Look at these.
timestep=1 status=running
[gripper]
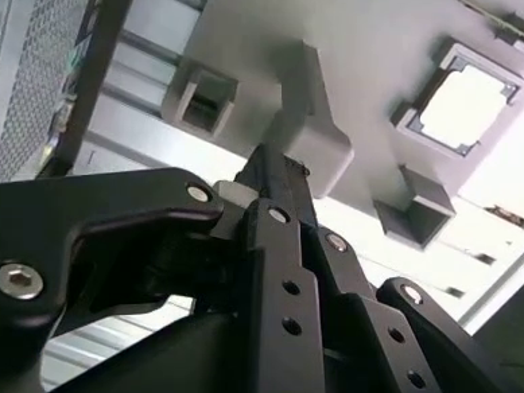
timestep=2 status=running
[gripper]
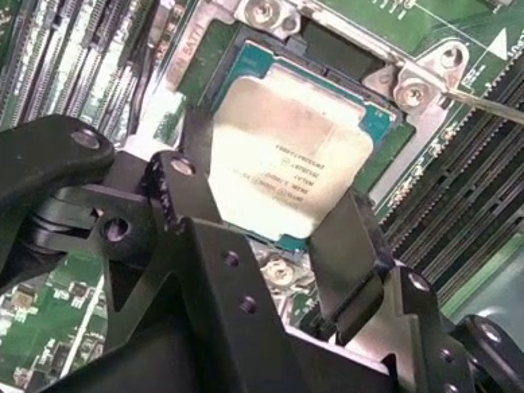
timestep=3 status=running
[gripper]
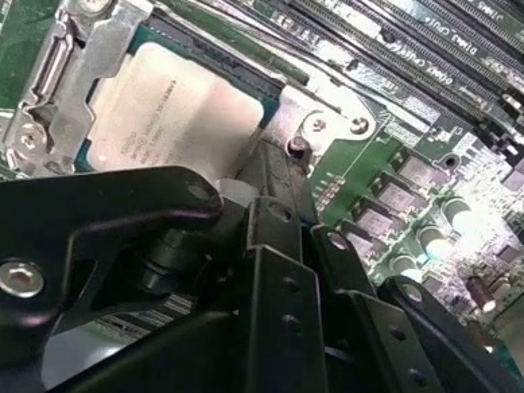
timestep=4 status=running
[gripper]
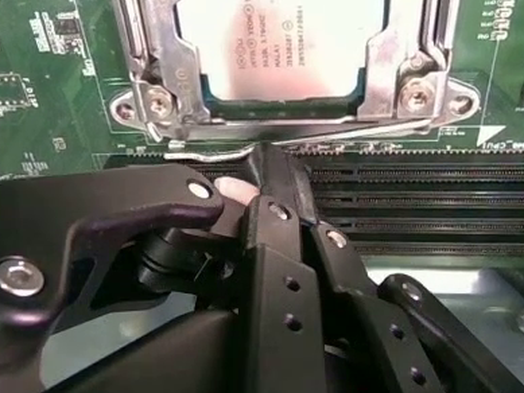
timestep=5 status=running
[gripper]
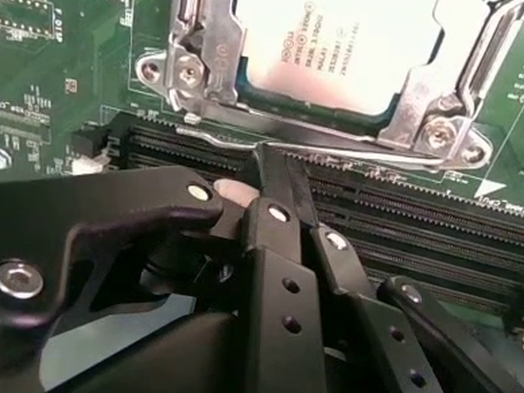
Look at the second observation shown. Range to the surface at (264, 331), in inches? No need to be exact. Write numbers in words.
Three inches.
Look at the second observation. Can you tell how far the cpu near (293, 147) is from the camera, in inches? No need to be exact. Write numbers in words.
Six inches.
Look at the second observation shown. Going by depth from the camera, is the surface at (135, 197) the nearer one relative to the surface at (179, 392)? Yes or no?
No.
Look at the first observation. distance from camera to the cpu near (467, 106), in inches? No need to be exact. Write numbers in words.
Fourteen inches.
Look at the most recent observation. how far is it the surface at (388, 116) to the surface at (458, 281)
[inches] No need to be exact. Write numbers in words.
Three inches.
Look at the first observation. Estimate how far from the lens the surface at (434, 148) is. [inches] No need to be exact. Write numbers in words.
Fourteen inches.
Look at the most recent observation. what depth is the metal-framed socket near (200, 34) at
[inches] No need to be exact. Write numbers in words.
Six inches.
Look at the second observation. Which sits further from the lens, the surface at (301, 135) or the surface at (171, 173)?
The surface at (301, 135).
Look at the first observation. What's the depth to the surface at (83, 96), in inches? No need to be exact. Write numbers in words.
Fourteen inches.
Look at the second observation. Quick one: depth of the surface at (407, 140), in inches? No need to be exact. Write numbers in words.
Six inches.
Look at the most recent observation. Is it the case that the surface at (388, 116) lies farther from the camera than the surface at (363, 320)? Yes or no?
Yes.
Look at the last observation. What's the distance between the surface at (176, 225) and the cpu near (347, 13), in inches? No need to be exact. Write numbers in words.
Three inches.
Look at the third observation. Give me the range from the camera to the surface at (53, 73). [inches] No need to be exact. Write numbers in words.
Six inches.
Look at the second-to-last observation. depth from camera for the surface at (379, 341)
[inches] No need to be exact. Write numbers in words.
Four inches.
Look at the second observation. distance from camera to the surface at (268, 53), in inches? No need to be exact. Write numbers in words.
Five inches.
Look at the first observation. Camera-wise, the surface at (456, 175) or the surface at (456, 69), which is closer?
The surface at (456, 69).
